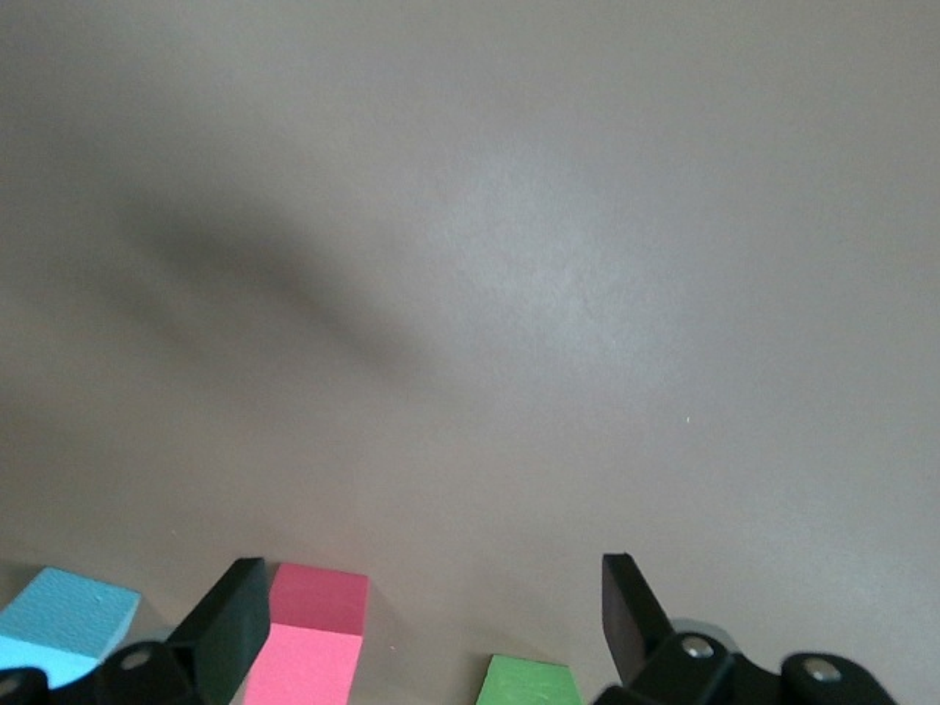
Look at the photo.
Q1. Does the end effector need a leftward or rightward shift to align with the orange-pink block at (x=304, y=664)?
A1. Left.

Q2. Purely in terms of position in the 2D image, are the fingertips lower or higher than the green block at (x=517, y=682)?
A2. Higher.

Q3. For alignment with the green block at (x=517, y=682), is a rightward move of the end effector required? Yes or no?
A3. Yes.

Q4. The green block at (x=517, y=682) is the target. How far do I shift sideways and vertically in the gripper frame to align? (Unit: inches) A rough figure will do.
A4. 2 in to the right, then 7 in down.

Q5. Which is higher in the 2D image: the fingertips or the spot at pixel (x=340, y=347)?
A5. The spot at pixel (x=340, y=347).

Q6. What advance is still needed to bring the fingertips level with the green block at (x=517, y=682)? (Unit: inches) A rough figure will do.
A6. About 8 in.

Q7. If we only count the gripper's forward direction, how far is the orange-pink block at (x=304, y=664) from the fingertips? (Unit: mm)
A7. About 146 mm.

